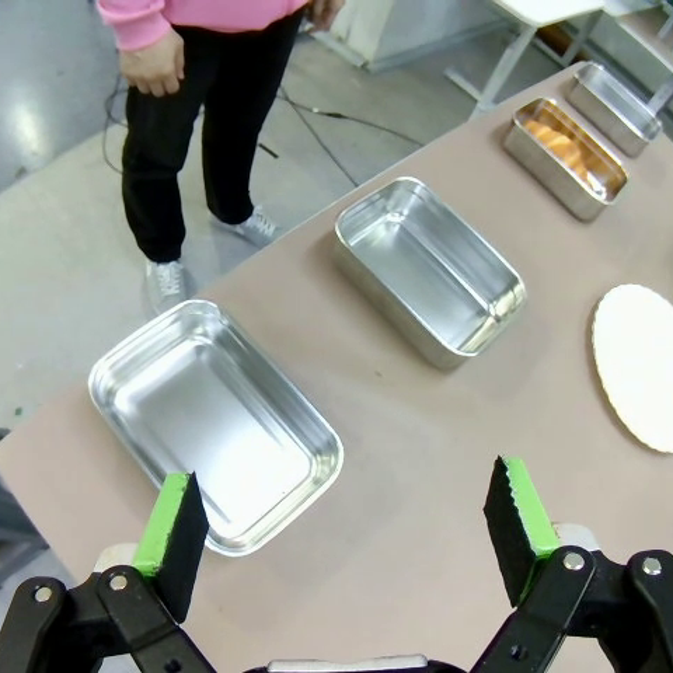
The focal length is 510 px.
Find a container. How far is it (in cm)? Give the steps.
Location: (196, 403)
Edge pixels: (152, 477), (278, 371)
Span in the image = √((278 − 152)² + (477 − 371)²) = 165 px
True span ≈ 13.3 cm
Depth = focal length × true span / span in the image = 510 × 13.3 / 165 = 41.1 cm
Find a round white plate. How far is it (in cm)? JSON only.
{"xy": [648, 354], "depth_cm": 54.4}
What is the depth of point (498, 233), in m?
0.575
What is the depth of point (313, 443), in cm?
40.7
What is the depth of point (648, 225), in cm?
65.7
